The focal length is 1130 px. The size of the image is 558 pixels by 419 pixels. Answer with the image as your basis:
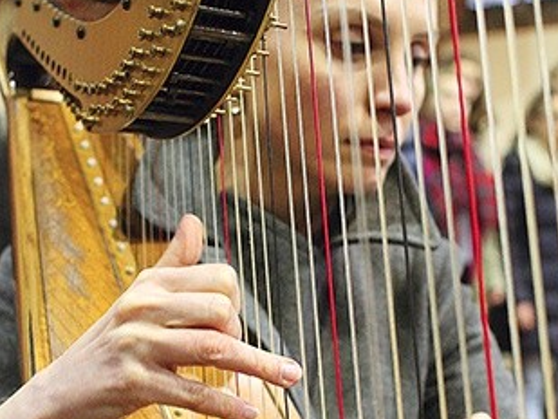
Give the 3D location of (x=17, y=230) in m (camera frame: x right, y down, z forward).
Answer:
(-0.20, 0.02, 0.88)

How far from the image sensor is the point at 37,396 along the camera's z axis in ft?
2.16

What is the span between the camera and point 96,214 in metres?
0.95

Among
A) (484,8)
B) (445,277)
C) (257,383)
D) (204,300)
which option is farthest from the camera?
(445,277)

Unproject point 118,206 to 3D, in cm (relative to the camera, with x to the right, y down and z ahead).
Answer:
(-13, 0, 95)

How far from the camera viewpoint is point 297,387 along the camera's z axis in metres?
0.78

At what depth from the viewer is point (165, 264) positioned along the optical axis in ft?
2.10

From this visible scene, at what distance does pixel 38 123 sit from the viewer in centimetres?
104

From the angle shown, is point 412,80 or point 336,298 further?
point 336,298

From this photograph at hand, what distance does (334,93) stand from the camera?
672 mm

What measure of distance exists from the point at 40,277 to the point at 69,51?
0.17 m

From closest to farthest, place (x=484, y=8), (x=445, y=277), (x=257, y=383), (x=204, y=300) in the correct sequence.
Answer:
1. (x=484, y=8)
2. (x=204, y=300)
3. (x=257, y=383)
4. (x=445, y=277)

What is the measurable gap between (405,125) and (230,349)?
22 centimetres

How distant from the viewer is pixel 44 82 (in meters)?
1.05

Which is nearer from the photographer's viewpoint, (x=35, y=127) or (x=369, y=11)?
(x=369, y=11)

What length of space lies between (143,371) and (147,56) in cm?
19

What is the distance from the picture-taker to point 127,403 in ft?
2.02

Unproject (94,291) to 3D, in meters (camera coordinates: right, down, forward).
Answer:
(-0.14, 0.06, 0.86)

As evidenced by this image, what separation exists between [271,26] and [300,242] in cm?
18

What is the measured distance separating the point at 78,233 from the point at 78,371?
307 millimetres

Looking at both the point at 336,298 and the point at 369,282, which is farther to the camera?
the point at 336,298

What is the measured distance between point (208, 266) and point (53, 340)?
21cm

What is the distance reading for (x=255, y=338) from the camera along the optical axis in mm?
745
